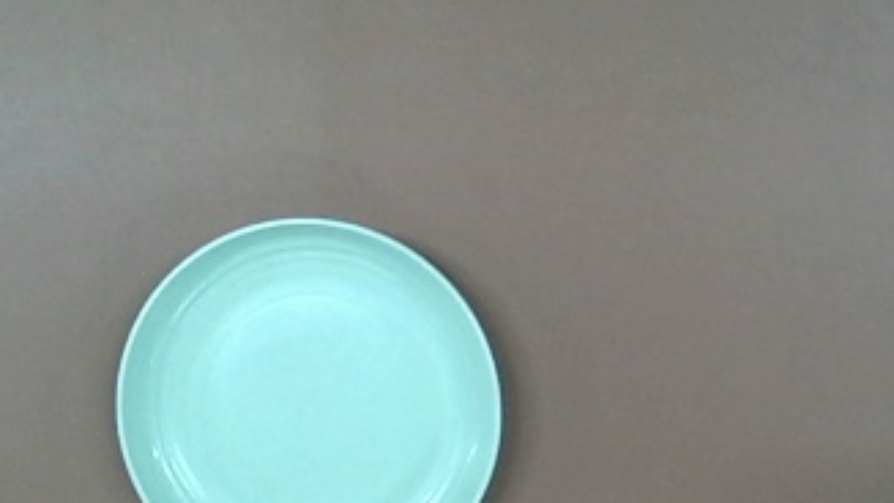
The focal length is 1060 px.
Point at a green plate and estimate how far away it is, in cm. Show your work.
Pixel: (307, 392)
Endpoints: (118, 410), (498, 410)
Size in the image = 498 - 118 = 380 px
Physical size ≈ 19.8 cm
Distance = focal length × physical size / size in the image = 1060 × 19.8 / 380 = 55.2 cm
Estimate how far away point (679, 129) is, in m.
0.544
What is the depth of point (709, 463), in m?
0.566
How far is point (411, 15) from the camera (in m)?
0.541
